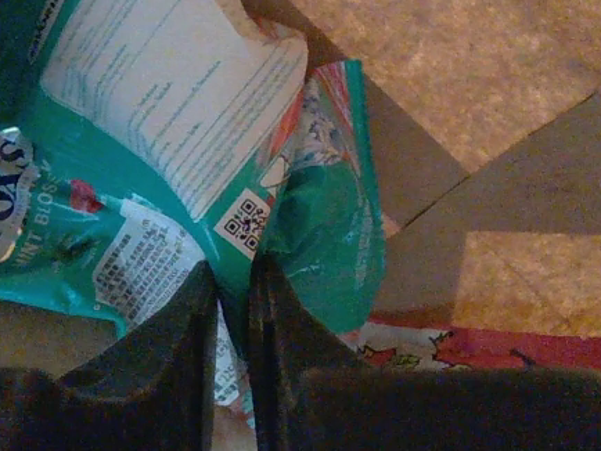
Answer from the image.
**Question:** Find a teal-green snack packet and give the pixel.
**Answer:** [162, 91]

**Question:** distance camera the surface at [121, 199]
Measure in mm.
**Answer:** roughly 151 mm

